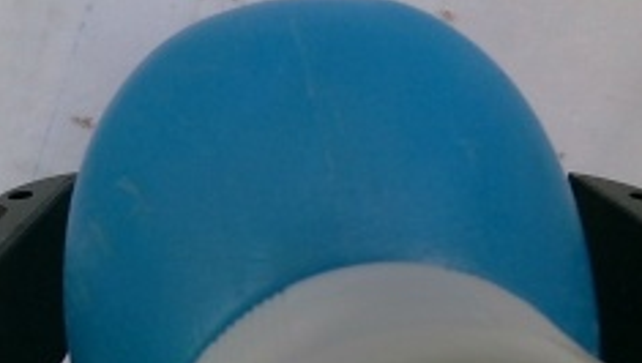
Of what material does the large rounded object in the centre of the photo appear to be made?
Smooth plastic
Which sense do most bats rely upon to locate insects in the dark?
Most bats rely upon hearing, using echolocation to locate insects in the dark.
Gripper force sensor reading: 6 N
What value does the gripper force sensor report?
The gripper force sensor reports 6 N.
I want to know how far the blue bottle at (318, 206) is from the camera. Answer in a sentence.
The estimated depth of the blue bottle at (318, 206) from the camera is 2.9 inches.
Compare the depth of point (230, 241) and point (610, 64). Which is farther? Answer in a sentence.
Depth comparison of point (230, 241) and point (610, 64): the farther is point (610, 64).
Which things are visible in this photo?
A rounded object, two dark gripper fingers and a pale surface
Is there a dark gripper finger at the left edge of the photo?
Yes, a dark gripper finger is visible at the left edge.
